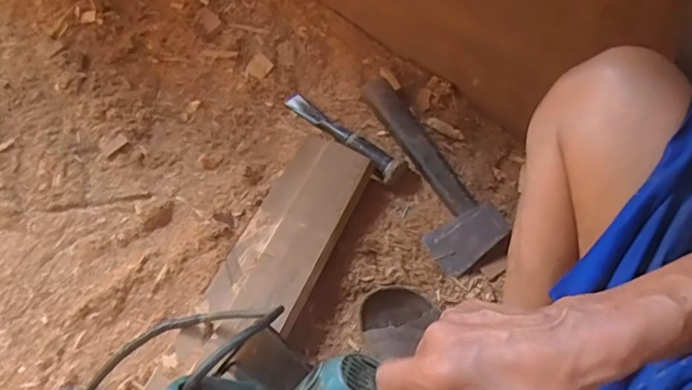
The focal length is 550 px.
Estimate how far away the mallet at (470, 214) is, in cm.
82.9
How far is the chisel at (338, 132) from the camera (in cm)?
87.3
